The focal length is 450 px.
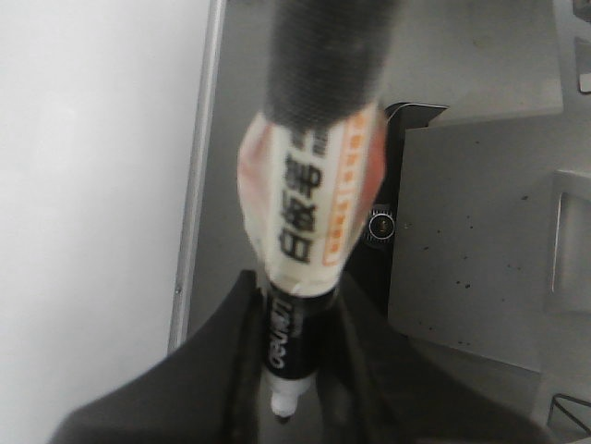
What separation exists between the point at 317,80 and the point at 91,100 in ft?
0.88

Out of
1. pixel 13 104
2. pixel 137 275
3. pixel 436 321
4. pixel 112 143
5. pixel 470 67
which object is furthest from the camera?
pixel 470 67

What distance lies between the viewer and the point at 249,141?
0.280 ft

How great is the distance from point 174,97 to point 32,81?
105mm

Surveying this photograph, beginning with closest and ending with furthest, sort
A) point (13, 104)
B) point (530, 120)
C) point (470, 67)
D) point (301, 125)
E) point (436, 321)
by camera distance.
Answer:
point (301, 125), point (13, 104), point (530, 120), point (436, 321), point (470, 67)

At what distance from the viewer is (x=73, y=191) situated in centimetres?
28.1

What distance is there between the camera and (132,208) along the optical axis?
319 millimetres

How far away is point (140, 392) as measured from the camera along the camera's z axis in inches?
2.44

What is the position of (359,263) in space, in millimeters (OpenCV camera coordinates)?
(132, 128, 942)

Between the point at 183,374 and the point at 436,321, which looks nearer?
the point at 183,374

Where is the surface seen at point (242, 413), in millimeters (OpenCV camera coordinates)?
(-8, 32, 70)

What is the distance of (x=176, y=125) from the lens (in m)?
0.35

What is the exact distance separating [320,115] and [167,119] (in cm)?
30.1

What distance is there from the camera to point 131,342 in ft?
1.07

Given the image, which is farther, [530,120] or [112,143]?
[530,120]

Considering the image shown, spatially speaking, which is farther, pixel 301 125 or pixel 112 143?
pixel 112 143

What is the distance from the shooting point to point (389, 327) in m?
0.09

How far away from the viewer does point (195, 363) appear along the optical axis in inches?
2.82

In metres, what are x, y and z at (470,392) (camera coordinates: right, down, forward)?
(0.025, 0.028, 0.067)

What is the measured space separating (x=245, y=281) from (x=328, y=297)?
2.7 centimetres

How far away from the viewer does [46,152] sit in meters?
0.27

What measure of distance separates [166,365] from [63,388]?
26.1 cm

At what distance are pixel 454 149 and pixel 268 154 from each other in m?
0.67
